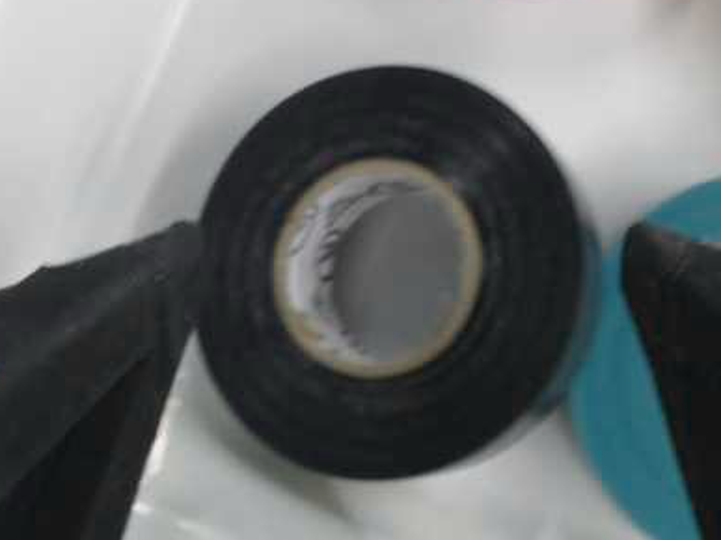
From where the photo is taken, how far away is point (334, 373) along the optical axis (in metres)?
0.191

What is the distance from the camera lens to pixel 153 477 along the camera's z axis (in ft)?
0.729

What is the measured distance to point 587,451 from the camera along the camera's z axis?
0.204m

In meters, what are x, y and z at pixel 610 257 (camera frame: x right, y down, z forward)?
(0.044, -0.002, 0.207)

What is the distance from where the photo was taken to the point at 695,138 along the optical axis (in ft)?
0.731

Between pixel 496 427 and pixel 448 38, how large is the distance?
0.267ft

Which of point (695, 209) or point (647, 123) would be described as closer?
point (695, 209)

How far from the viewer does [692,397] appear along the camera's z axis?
0.459 feet

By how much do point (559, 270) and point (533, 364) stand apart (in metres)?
0.015

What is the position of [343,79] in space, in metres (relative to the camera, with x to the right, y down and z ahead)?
(-0.003, -0.032, 0.195)

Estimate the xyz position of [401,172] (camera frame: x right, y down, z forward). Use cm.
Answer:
(0.7, -1.6, 19.2)

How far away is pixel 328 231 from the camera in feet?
0.698

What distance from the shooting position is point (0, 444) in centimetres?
10.7

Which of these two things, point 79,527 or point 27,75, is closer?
point 79,527

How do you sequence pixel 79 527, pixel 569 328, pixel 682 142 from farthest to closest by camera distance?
pixel 682 142 → pixel 569 328 → pixel 79 527

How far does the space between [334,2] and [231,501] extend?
0.097 meters

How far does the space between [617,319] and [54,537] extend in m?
0.108

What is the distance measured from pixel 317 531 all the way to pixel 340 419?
0.038m

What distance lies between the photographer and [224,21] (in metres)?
0.230

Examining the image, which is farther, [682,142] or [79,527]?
[682,142]

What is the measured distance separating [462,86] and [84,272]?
0.255ft

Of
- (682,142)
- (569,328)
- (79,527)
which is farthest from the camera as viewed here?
(682,142)

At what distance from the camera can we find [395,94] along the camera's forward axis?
0.633 ft
